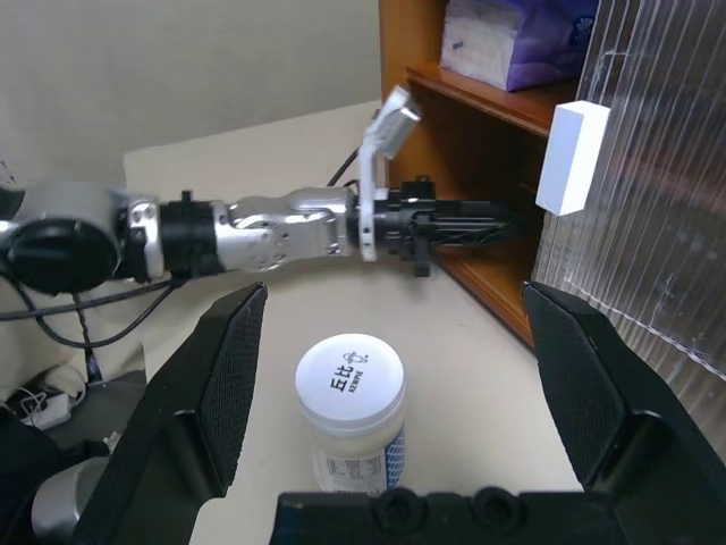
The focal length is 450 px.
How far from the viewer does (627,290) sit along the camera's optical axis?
22.0 centimetres

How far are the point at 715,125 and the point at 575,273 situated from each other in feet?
0.32

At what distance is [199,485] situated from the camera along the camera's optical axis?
0.07 metres

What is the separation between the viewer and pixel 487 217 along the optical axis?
33.9cm

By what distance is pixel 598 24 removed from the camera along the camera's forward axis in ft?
0.62

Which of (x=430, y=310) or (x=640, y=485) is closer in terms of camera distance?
(x=640, y=485)

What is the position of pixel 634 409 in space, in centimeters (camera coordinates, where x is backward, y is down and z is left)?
(-6.7, 2.1, -4.2)

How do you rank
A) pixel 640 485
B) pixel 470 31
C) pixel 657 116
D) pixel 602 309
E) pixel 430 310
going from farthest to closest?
pixel 430 310
pixel 470 31
pixel 602 309
pixel 657 116
pixel 640 485

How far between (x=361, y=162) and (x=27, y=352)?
1.05 meters

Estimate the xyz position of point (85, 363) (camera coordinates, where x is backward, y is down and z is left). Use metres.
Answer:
(-1.088, 0.226, 0.666)

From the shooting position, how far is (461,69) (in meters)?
0.33

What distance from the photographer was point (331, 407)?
0.19 m

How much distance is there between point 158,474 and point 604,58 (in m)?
0.22

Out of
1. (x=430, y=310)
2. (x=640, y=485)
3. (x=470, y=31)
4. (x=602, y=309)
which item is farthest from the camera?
(x=430, y=310)

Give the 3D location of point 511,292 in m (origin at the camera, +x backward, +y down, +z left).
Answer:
(-0.361, 0.016, -0.125)

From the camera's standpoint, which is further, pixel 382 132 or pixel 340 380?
pixel 382 132

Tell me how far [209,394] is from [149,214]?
270 mm

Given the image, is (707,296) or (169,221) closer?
(707,296)

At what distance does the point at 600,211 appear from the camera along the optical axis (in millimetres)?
218

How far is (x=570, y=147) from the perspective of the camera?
204 millimetres

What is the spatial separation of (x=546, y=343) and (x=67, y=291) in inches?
11.57

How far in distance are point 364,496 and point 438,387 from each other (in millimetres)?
276

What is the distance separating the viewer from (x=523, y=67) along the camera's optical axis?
28.7cm
